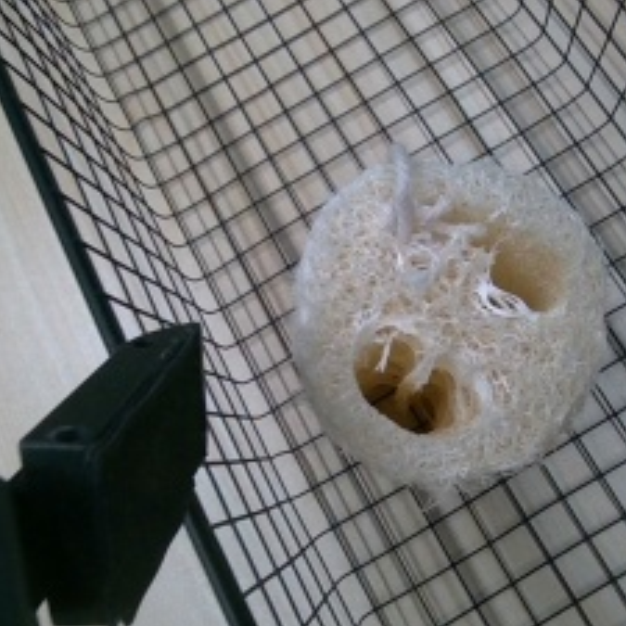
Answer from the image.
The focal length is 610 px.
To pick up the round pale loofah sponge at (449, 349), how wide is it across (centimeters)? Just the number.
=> 6.0
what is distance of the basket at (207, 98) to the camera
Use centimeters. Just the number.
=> 22.2
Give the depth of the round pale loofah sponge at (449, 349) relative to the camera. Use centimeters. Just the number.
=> 11.4
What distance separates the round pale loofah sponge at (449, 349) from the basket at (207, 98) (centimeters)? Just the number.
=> 15.6
